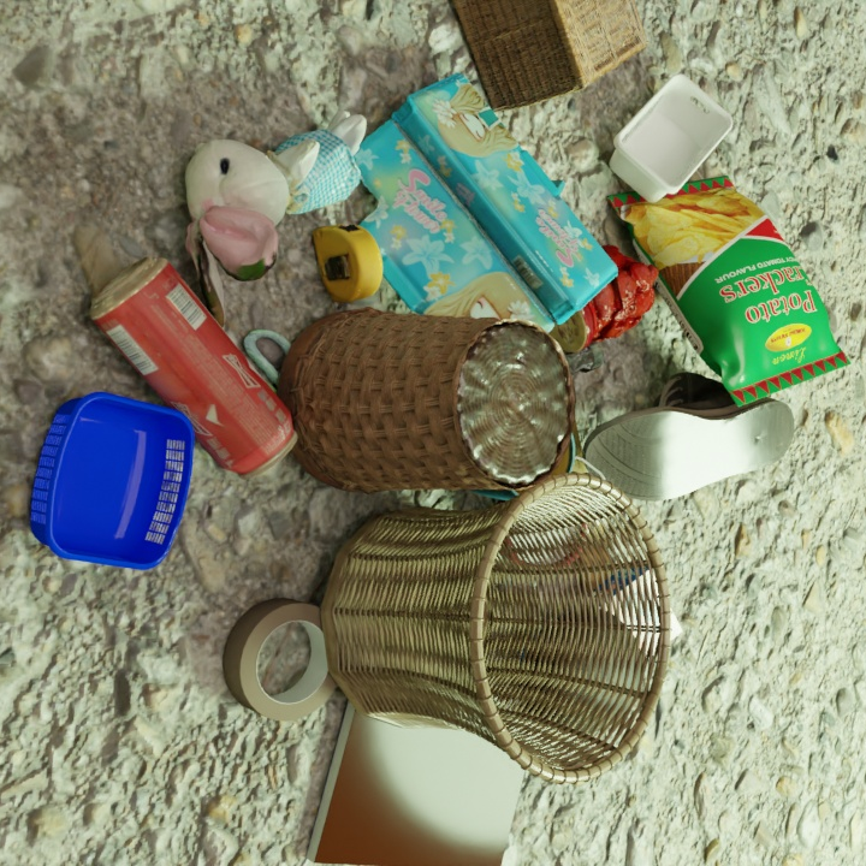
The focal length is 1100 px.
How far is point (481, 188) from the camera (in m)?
0.900
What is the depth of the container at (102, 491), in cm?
77.4
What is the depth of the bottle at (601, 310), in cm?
105.5
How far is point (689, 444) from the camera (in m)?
1.056
